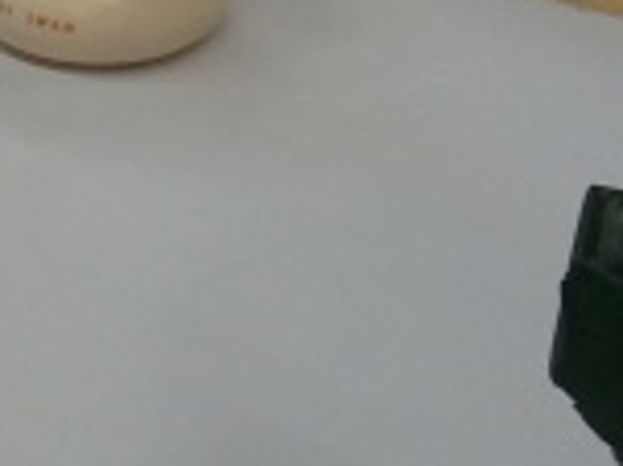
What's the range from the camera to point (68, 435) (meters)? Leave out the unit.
0.191

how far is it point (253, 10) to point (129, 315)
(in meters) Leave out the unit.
0.181

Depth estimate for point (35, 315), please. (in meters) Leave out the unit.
0.215

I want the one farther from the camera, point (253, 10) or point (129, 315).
point (253, 10)

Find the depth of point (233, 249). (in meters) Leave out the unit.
0.247

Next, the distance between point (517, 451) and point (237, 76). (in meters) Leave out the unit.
0.164

